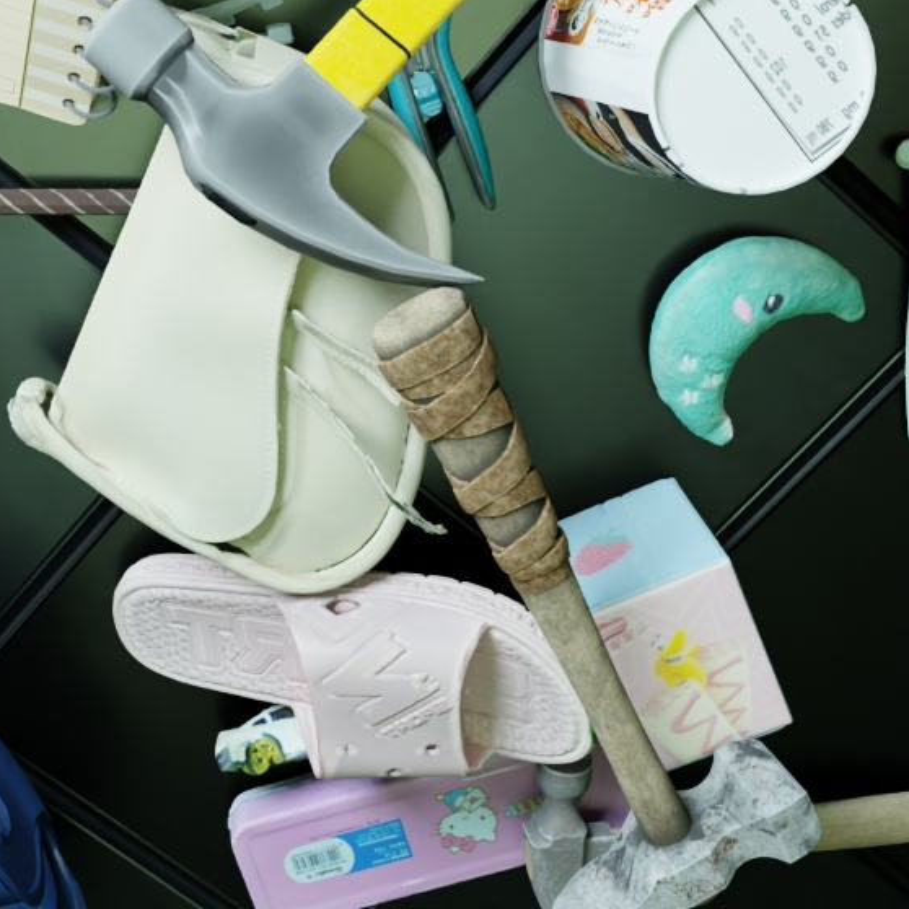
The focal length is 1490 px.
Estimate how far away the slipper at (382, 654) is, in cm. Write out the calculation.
Edge pixels: (129, 654), (577, 693)
Actual span across the view: about 20.8 cm
Span in pixels = sqrt((577 - 129)^2 + (693 - 654)^2) = 450 px
Distance from the camera = focal length * actual span / span in pixels = 1490 * 20.8 / 450 = 68.9 cm
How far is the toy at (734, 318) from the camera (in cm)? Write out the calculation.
Edge pixels: (661, 400), (822, 250)
Actual span across the view: about 10.3 cm
Span in pixels = sqrt((822 - 661)^2 + (400 - 250)^2) = 220 px
Distance from the camera = focal length * actual span / span in pixels = 1490 * 10.3 / 220 = 69.8 cm
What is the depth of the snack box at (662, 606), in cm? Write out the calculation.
Edge pixels: (623, 495), (726, 744)
Actual span across the view: about 12.9 cm
Span in pixels = sqrt((726 - 623)^2 + (744 - 495)^2) = 269 px
Distance from the camera = focal length * actual span / span in pixels = 1490 * 12.9 / 269 = 71.5 cm
